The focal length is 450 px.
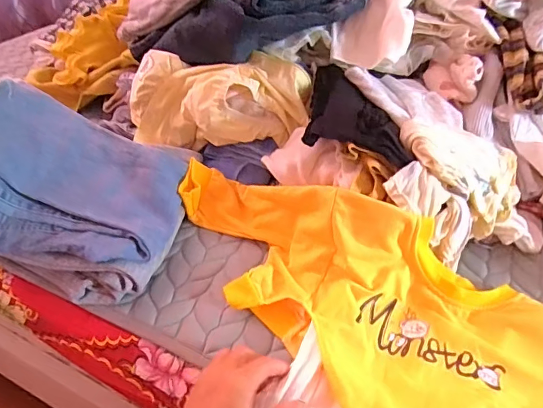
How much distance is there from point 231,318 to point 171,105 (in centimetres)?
32.1

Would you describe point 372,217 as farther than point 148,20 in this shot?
No

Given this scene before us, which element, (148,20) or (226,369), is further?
(148,20)

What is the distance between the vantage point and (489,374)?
1.429 ft

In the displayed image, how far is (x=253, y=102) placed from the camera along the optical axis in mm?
582

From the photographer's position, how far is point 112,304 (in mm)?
501

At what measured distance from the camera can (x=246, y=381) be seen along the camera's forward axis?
1.247 ft

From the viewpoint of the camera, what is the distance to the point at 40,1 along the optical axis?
1.886 m

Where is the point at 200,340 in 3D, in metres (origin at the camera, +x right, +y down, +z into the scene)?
(-0.075, 0.144, 0.473)

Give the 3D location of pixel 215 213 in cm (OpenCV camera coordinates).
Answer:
(-7.4, 1.2, 59.7)

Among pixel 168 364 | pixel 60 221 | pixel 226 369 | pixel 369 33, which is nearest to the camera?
pixel 226 369

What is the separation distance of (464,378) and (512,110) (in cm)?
38.9

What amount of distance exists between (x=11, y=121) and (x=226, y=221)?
283 millimetres

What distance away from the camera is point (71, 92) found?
0.785 meters

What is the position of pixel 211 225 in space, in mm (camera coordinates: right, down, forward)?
(-77, 28, 584)

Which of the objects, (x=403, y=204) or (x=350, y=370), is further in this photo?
(x=403, y=204)

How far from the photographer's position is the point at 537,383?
43.2cm

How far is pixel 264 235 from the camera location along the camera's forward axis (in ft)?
1.884

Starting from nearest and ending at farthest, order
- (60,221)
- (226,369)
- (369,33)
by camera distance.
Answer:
1. (226,369)
2. (60,221)
3. (369,33)

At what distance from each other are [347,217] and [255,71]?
0.237 m

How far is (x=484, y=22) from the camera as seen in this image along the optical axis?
2.171 ft

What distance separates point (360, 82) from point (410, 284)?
264mm

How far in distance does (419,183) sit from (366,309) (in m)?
0.151
